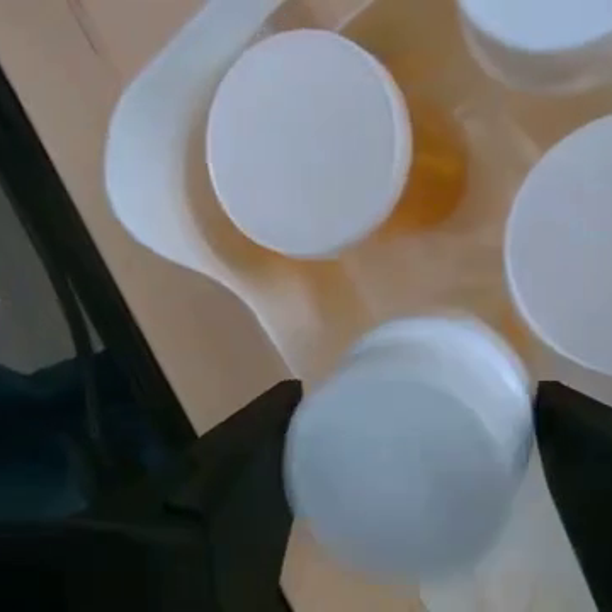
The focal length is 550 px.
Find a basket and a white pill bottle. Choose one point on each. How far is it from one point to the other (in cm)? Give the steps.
Basket: at (147, 167), depth ≈ 11.6 cm
White pill bottle: at (407, 432), depth ≈ 8.6 cm
Offset across the image ≈ 7.3 cm
Depth offset = 11.6 - 8.6 = 3.0 cm
Distance = √(offset across the image² + depth offset²) = √(7.3² + 3.0²) = 7.9 cm
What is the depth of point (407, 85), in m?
0.17
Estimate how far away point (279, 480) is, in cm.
8.6
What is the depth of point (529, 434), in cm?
9.5
